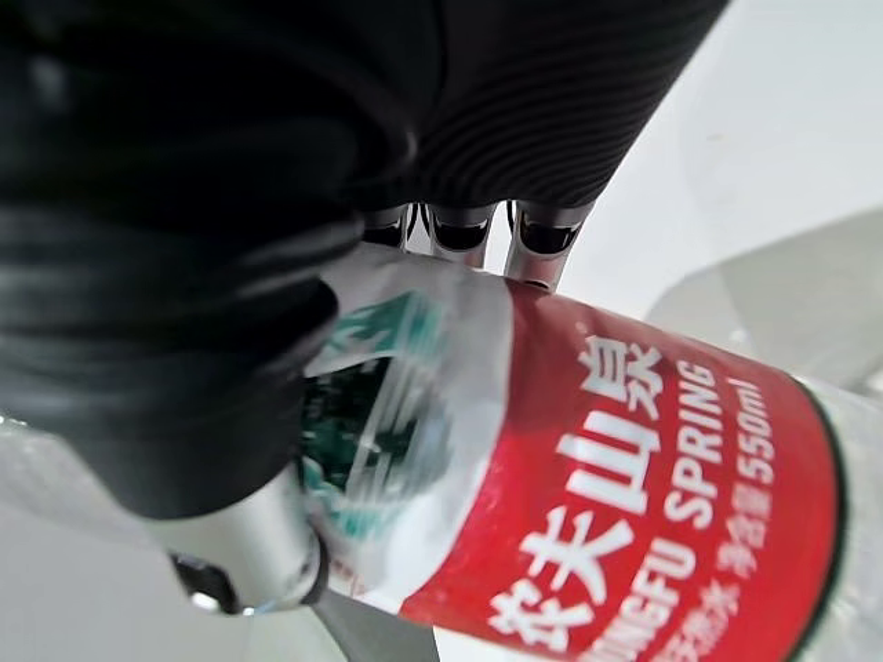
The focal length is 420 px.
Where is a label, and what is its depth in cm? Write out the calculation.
Location: (651, 520)
Edge pixels: (492, 459), (828, 568)
Apparent size = √((828 - 492)² + (568 - 459)²) = 353 px
Actual size ≈ 6.5 cm
Distance = focal length × actual size / apparent size = 420 × 6.5 / 353 = 7.7 cm
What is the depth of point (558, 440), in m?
0.08
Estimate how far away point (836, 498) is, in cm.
7.9
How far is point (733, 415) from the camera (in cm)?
8.5
